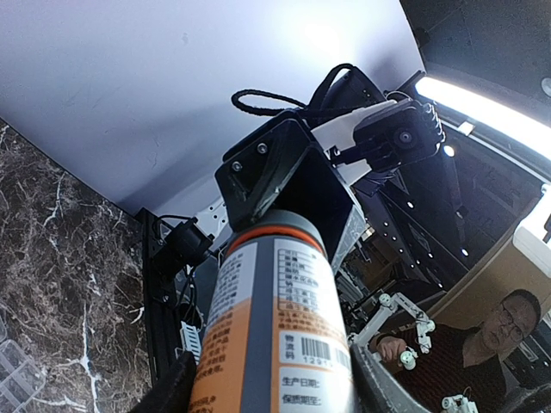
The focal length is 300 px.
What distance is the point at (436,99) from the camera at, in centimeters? 61.3
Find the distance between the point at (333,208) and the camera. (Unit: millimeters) 207
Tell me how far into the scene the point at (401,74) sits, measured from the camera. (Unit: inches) 31.0
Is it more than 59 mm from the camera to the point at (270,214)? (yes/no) Yes
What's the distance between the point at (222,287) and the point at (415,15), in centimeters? 347.3
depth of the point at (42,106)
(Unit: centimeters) 51.3
